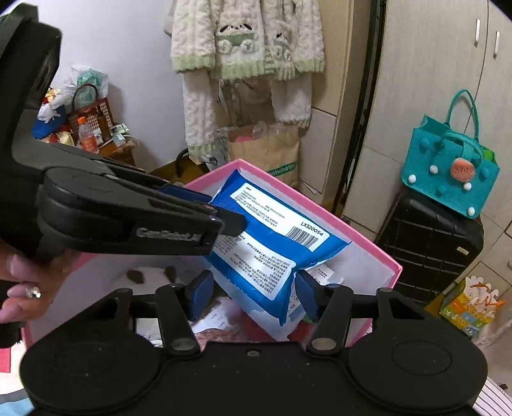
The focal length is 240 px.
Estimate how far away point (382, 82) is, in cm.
62.1
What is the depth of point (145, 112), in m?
1.13
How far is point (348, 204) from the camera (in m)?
1.04
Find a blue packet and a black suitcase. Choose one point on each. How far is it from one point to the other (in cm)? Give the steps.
Blue packet: at (280, 242), depth ≈ 15.8 cm
Black suitcase: at (434, 243), depth ≈ 58.4 cm
Difference in the image plane ≈ 55.5 cm
Depth difference = 58.4 - 15.8 = 42.6 cm
Straight-line distance = √(difference in the image plane² + depth difference²) = √(55.5² + 42.6²) = 70.0 cm
